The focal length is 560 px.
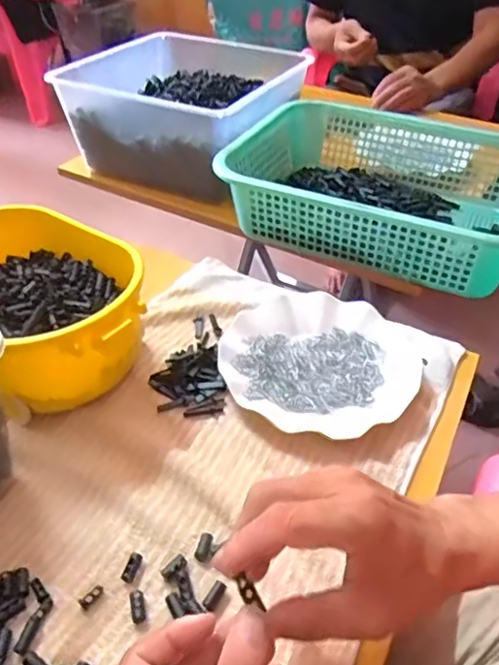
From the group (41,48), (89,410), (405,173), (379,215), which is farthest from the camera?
(41,48)

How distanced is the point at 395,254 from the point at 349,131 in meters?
0.30

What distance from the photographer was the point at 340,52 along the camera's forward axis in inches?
46.64

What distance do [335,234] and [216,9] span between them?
143.6cm

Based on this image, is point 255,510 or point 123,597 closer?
point 255,510

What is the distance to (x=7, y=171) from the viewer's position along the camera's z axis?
89.92 inches

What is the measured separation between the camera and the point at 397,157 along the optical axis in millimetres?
834

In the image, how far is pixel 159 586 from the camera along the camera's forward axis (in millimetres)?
381

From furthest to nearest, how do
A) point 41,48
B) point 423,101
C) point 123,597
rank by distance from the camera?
point 41,48 → point 423,101 → point 123,597

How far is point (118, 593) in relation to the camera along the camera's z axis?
0.38m

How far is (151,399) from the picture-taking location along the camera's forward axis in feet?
1.65

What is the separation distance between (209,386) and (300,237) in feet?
0.85

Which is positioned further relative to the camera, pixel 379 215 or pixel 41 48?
pixel 41 48

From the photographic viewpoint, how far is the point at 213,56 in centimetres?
96.1

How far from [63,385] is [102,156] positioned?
50.0 centimetres

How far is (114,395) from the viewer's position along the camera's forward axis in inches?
19.98

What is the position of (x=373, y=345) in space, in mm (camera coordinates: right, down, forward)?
(122, 13, 548)

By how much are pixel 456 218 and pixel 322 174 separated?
19.9cm

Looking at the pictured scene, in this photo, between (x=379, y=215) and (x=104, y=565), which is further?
(x=379, y=215)

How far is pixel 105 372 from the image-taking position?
470 millimetres

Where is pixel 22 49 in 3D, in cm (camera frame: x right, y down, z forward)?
(-88.8, -110.8, 220.0)

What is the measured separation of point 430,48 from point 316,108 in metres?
0.74

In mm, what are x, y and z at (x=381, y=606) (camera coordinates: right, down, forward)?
(66, 137, 279)
